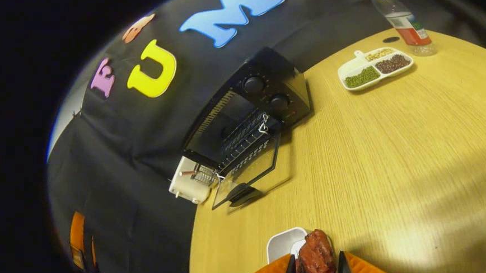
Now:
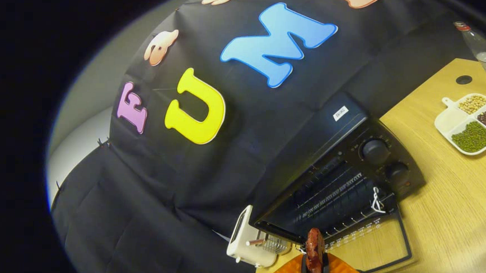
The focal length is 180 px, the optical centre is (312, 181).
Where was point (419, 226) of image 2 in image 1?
[298, 148]
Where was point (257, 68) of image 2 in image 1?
[207, 34]
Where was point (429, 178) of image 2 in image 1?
[317, 110]
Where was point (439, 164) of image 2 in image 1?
[329, 100]
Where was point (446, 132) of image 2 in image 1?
[342, 75]
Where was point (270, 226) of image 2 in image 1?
[193, 153]
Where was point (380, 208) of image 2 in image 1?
[265, 130]
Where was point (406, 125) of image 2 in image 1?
[322, 73]
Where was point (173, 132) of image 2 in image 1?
[133, 90]
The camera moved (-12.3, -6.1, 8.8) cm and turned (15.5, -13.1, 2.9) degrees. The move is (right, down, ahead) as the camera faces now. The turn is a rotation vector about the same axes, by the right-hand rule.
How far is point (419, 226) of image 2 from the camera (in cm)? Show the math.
Same point in image 1: (298, 148)
Lens distortion: too large to triangulate
Depth ≈ 24.4 cm
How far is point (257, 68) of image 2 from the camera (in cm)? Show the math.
Same point in image 1: (207, 34)
Lens distortion: too large to triangulate
Depth ≈ 45.6 cm
